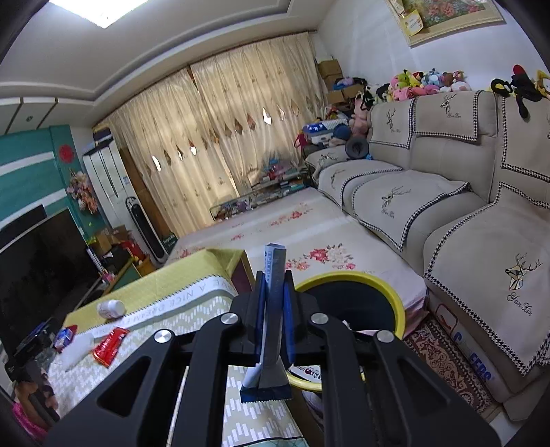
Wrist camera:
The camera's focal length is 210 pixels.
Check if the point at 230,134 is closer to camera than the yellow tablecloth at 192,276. no
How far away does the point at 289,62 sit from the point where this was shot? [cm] Maybe 223.6 centimeters.
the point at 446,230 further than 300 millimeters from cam yes
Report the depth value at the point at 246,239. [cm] The camera is 185.3 centimeters from the point at 246,239.
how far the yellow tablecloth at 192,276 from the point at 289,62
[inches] Around 114.6 inches.
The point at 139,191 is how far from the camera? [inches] About 95.9 inches.
